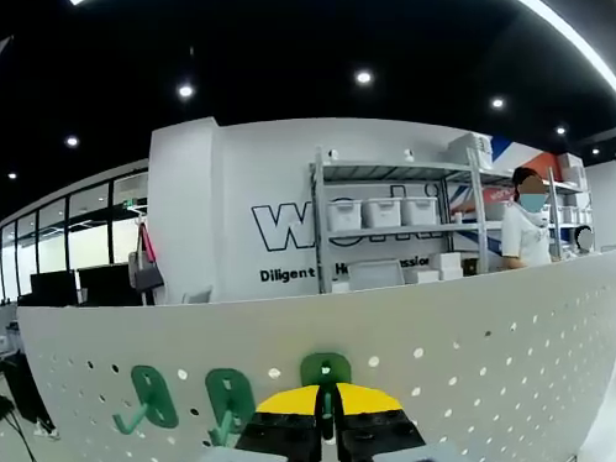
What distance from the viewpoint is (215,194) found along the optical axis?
2.39 metres

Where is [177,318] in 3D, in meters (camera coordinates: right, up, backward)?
(-0.067, -0.042, -0.115)

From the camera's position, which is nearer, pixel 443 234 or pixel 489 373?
pixel 489 373

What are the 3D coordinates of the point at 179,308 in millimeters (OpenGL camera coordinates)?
(-65, -37, -116)

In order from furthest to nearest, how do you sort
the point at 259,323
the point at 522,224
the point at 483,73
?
the point at 483,73 → the point at 522,224 → the point at 259,323

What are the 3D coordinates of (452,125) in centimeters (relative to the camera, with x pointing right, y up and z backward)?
(181.7, 142.4, -280.7)

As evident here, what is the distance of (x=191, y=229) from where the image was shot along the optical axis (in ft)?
7.38

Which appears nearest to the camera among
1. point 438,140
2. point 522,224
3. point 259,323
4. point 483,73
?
point 259,323

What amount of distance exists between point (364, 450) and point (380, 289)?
0.258ft

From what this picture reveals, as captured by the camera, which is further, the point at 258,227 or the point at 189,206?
the point at 258,227

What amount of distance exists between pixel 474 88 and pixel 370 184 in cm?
182.0

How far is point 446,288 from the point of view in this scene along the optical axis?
4.81 inches

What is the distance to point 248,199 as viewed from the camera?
100.78 inches

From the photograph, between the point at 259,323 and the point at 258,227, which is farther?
the point at 258,227

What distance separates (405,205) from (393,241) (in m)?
0.64

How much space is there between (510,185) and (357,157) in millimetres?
2081

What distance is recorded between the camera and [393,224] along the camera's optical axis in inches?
80.29

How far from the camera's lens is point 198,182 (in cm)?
228.5

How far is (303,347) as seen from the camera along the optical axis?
11.7 centimetres

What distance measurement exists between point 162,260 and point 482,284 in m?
2.57

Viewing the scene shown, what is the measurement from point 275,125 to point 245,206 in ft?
3.10

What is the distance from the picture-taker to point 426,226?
6.491 feet

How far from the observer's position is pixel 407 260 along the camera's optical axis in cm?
258.1
